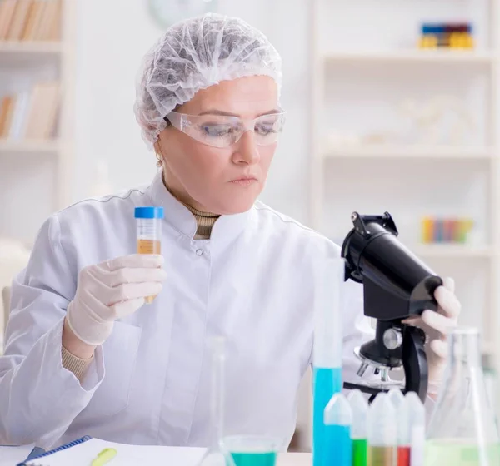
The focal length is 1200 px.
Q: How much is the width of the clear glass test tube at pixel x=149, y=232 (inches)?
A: Approx. 1.1 in.
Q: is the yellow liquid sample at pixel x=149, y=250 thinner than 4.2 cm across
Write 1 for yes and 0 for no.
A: 1
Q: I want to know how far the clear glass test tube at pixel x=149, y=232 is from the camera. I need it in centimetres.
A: Approx. 135.9 cm.
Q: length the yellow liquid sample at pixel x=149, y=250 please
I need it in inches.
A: Approx. 2.9 in.
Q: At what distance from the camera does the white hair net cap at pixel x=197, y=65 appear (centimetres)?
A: Approx. 161.4 cm.
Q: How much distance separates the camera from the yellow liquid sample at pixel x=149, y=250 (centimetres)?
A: Approx. 138.8 cm.
